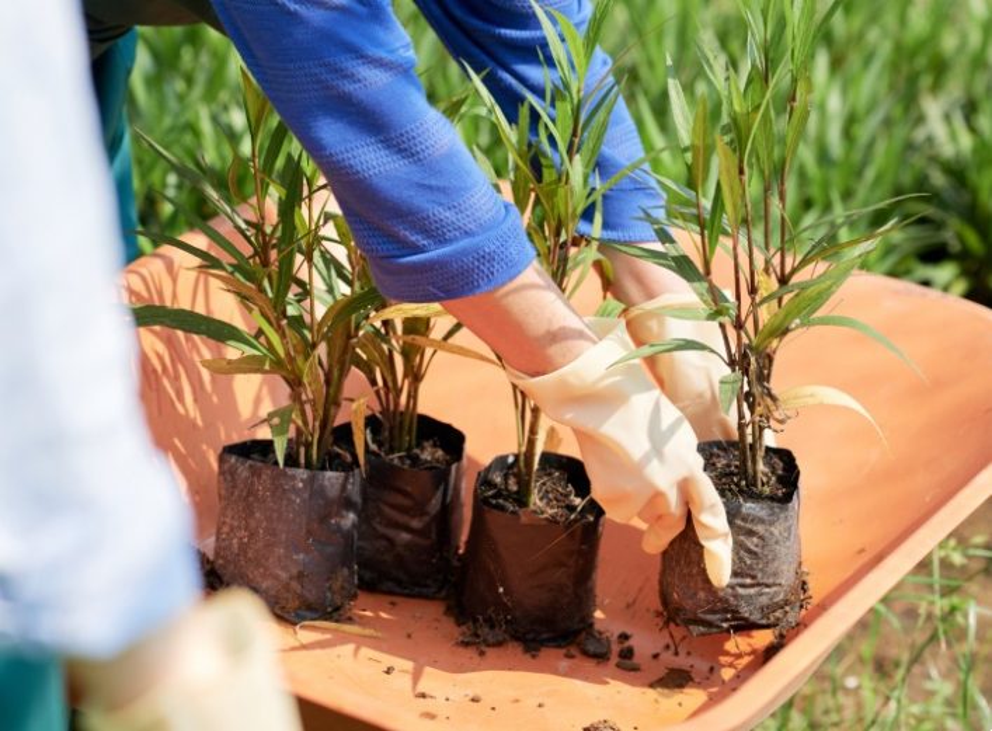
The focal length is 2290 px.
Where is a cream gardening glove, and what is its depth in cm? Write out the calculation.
Pixel: (636, 445)
Endpoints: (574, 361), (728, 580)
Size in pixels = sqrt((728 - 574)^2 + (580 - 361)^2) = 268 px
Physical size: about 19.0 cm
Depth = focal length * physical size / size in pixels = 2290 * 19.0 / 268 = 162.4 cm
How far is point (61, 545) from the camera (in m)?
1.059
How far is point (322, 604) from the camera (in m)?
1.715
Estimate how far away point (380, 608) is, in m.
1.786
